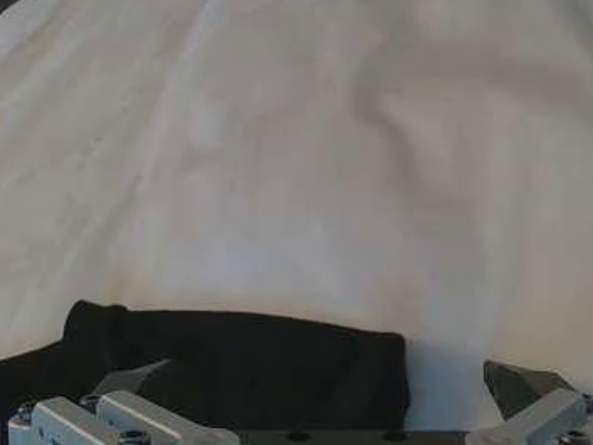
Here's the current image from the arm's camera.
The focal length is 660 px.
The real-world distance between the spot at (308, 146) and the spot at (459, 190) is approximately 0.095 metres.
Subtracting the depth of the spot at (560, 34) from that of the spot at (141, 19) gives 0.388 metres.
Between the spot at (464, 31) and the spot at (459, 190), the nearer to the camera turns out to be the spot at (459, 190).
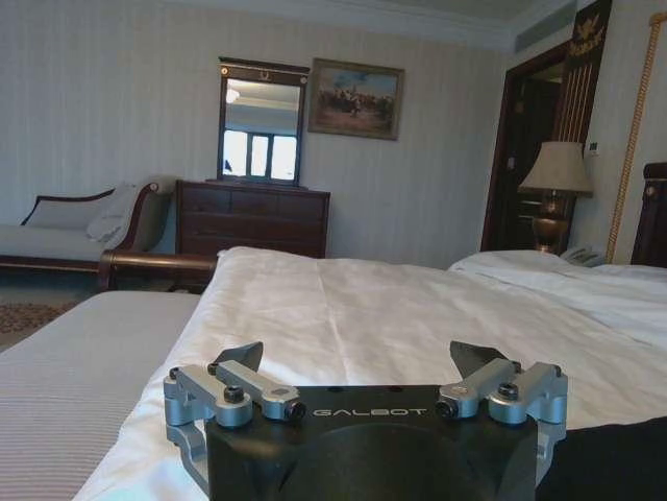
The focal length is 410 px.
The real-world distance between the spot at (649, 331) and the spot at (421, 233) is approximately 2.870 metres.
Subtracting the depth of the spot at (232, 73) from that of the spot at (421, 233) gives 0.515 metres.
Between the spot at (618, 292) and the spot at (64, 228), the nearer to the camera turns out to be the spot at (618, 292).
